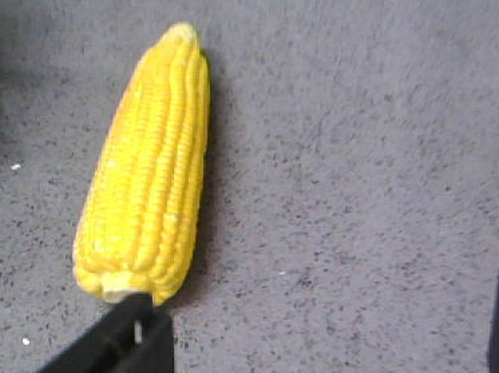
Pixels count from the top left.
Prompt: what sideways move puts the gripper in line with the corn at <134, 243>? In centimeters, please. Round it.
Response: Best guess: 8 centimeters left.

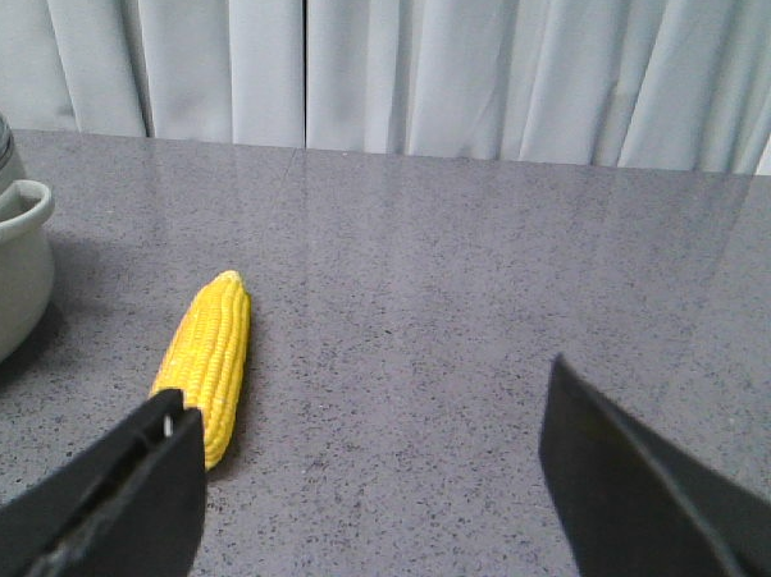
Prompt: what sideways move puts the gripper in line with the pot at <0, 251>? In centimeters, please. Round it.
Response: Best guess: 22 centimeters left.

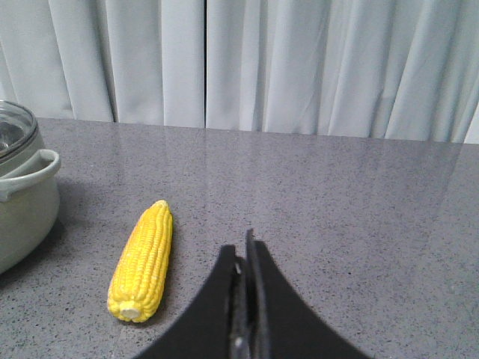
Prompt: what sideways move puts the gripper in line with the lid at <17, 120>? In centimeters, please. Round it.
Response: Best guess: 27 centimeters left.

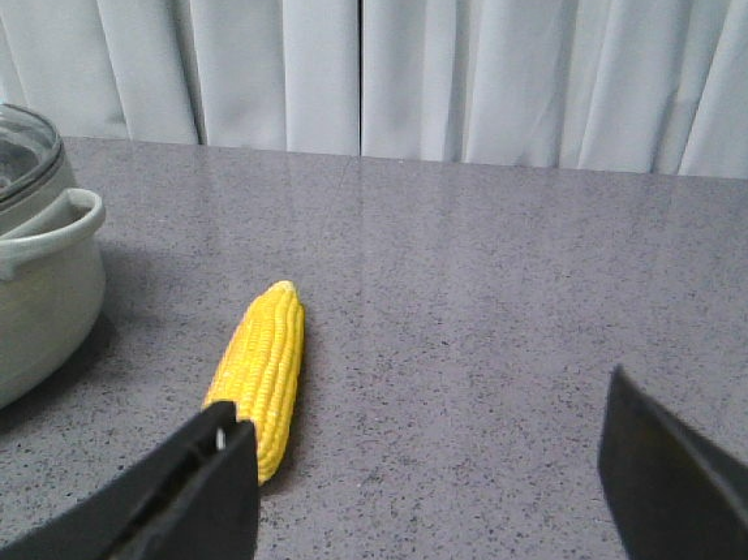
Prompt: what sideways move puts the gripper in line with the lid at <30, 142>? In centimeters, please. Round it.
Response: Best guess: 27 centimeters left.

